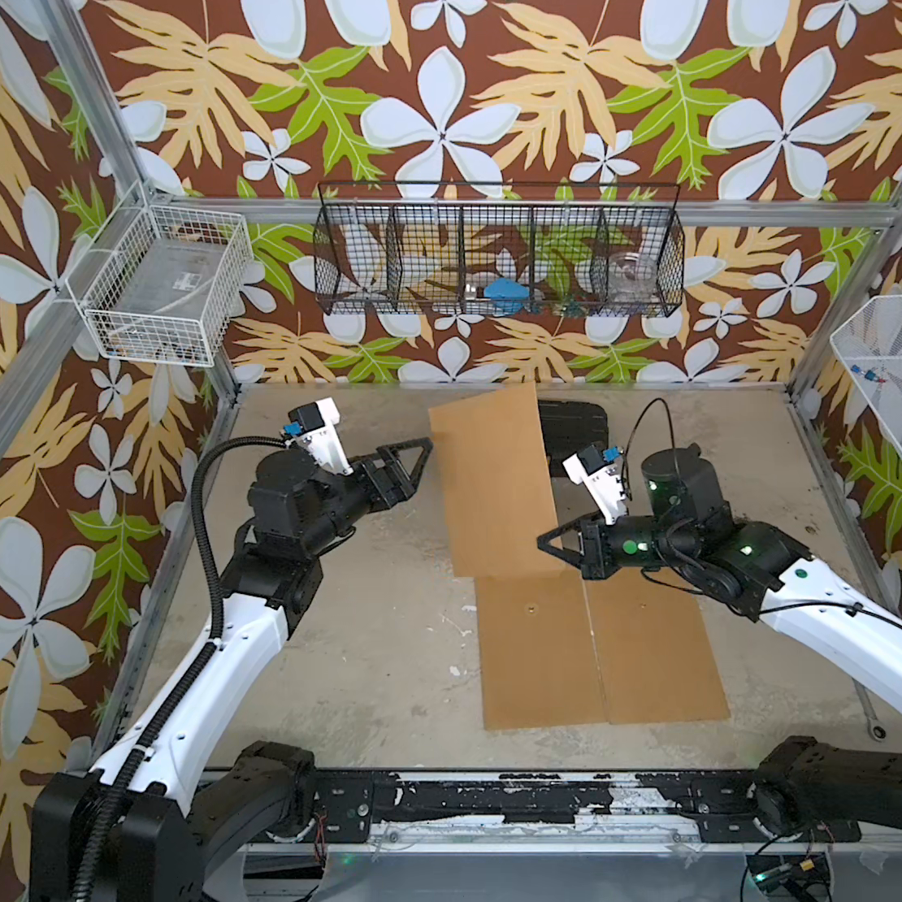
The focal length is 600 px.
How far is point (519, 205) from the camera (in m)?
0.93
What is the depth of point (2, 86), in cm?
68.2
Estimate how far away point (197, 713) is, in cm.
45.6
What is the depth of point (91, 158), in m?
0.84
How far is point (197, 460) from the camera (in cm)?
116.2
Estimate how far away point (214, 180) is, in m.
0.93
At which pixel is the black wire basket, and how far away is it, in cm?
(395, 248), 98.6 cm
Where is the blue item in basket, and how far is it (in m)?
(509, 296), 0.955 m
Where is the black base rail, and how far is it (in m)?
(374, 807), 0.761 m
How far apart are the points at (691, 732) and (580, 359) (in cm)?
71.0
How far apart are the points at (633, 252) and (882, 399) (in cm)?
49.8
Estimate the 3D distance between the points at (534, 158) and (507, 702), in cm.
80.1
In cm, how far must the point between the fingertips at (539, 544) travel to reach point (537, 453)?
11.2
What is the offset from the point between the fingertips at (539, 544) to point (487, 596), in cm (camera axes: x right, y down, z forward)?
-6.2, 11.8, 21.4
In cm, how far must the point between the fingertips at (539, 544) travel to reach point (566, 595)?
25.5
